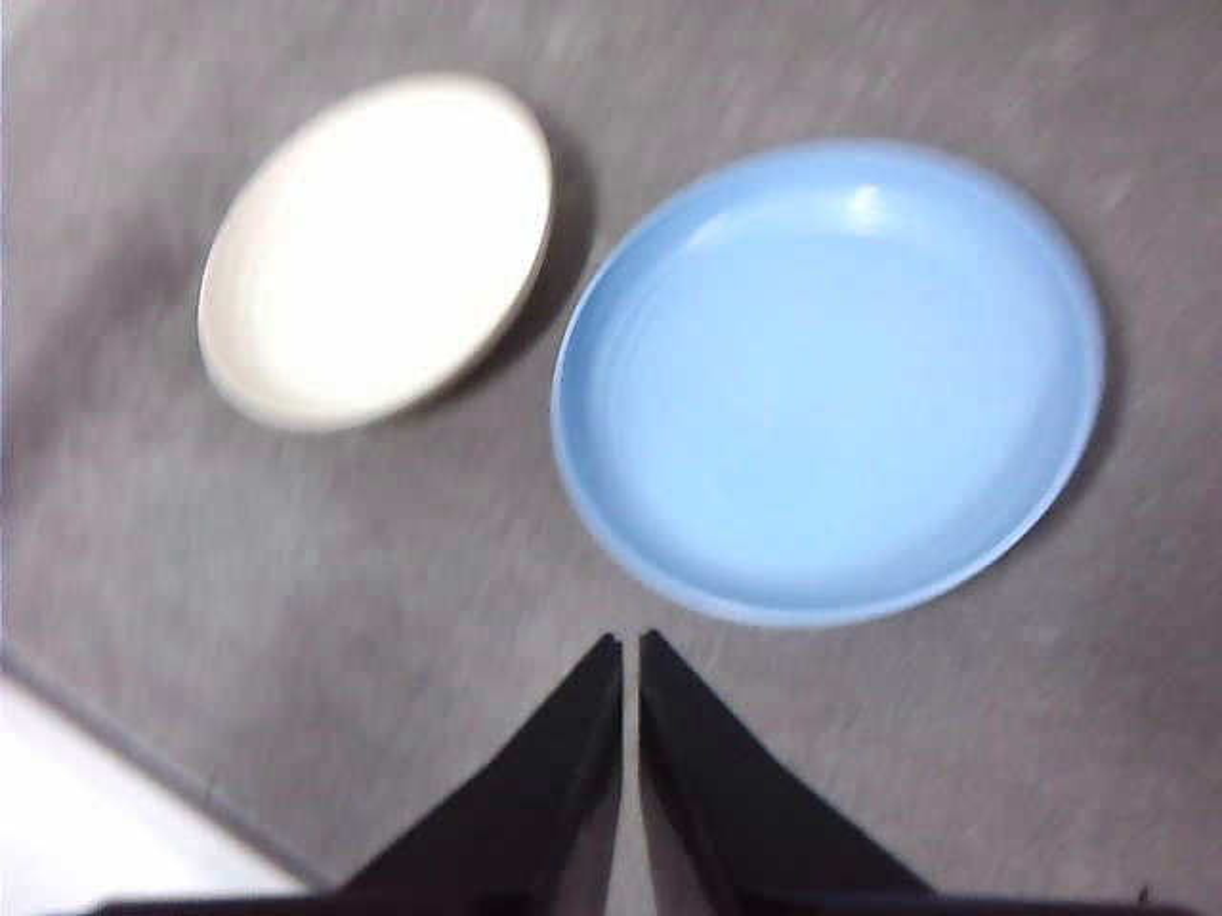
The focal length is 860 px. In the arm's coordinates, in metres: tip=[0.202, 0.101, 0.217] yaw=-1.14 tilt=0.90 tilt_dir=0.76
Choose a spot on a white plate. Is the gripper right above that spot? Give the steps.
White plate: pixel (375, 256)
Going straight down, the gripper lands at: (851, 792)
Error right in the image ≈ -0.211 m
Error up in the image ≈ 0.266 m
Image right, in the arm's axes = (cos(yaw), sin(yaw)) = (cos(-1.14), sin(-1.14)) = (0.418, -0.909)
Image up, in the arm's axes = (-sin(yaw), cos(yaw)) = (0.909, 0.418)
Move = error right · image right + error up · image up = -0.211 · (0.418, -0.909) + 0.266 · (0.909, 0.418) = (0.154, 0.303) m
Target = tip + move = (0.202, 0.101) + (0.154, 0.303) = (0.356, 0.404) m
Distance to move = √(0.154² + 0.303²) = 0.340 m
Lined up (within 0.02 m)? 0.340 ≥ 0.02, so no
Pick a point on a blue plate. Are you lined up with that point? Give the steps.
Blue plate: pixel (829, 386)
Going straight down, the gripper lands at: (851, 792)
Error right in the image ≈ 0.011 m, ignoring height (the point only appears left of the landing spot because of the viewpoint)
Error up in the image ≈ 0.148 m
Image right, in the arm's axes = (cos(yaw), sin(yaw)) = (cos(-1.14), sin(-1.14)) = (0.418, -0.909)
Image up, in the arm's axes = (-sin(yaw), cos(yaw)) = (0.909, 0.418)
Move = error right · image right + error up · image up = 0.011 · (0.418, -0.909) + 0.148 · (0.909, 0.418) = (0.139, 0.052) m
Target = tip + move = (0.202, 0.101) + (0.139, 0.052) = (0.341, 0.153) m
Distance to move = √(0.139² + 0.052²) = 0.148 m
Lined up (within 0.02 m)? 0.148 ≥ 0.02, so no
